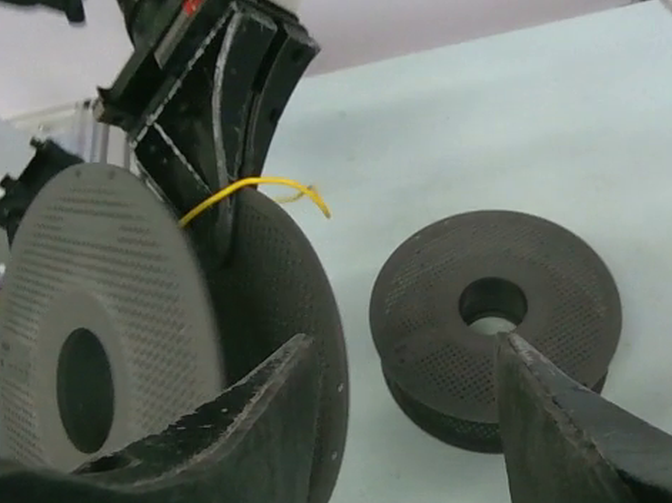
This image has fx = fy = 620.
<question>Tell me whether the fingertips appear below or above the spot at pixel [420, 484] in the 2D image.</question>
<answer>above</answer>
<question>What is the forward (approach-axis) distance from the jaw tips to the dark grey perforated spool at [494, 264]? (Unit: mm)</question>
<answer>251 mm</answer>
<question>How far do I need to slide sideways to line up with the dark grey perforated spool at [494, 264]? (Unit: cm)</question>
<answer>right 7 cm</answer>
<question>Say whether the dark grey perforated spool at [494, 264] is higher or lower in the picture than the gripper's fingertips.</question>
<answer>higher</answer>
